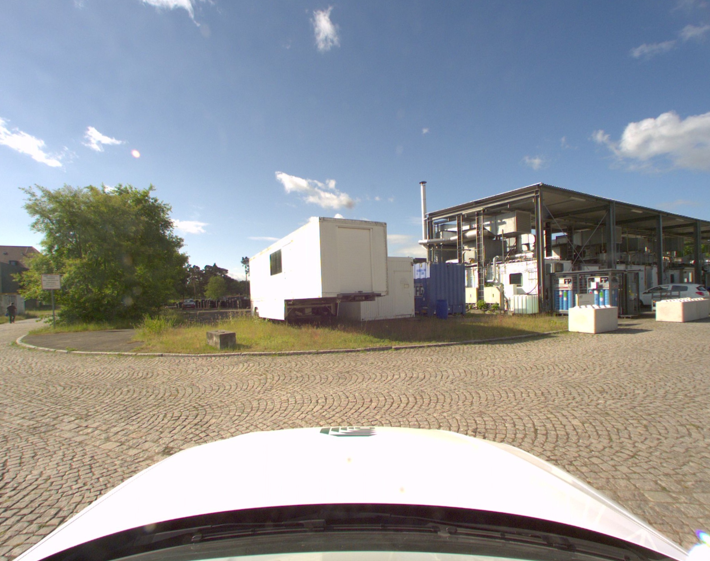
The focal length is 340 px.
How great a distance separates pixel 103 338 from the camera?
13590mm

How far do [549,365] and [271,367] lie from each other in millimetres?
5770

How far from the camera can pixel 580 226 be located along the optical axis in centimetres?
2881

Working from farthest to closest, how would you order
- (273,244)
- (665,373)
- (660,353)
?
(273,244) → (660,353) → (665,373)

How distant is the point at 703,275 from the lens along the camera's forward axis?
32.5 meters

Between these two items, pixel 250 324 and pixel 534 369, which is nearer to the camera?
pixel 534 369

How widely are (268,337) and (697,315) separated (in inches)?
688

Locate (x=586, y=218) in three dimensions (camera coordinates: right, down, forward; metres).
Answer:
(18.90, -4.97, 28.62)

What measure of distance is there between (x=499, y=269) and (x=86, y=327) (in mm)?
23335

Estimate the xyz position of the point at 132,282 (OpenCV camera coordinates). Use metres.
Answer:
(-14.05, 0.13, 20.70)

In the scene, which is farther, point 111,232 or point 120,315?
point 111,232

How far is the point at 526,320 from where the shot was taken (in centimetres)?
1358

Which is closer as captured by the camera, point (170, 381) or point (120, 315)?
point (170, 381)

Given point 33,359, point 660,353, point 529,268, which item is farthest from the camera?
point 529,268

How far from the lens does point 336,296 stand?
10528mm

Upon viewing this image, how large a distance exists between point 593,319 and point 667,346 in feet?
8.70

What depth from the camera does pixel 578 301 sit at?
1330 centimetres

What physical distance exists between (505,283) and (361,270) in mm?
12915

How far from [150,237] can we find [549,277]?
28.7 m

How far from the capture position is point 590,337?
10.2m

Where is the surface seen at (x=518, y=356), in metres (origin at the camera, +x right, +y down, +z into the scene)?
(3.71, 1.71, 7.71)

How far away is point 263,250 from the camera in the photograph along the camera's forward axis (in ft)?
54.0

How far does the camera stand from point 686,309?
13865 millimetres
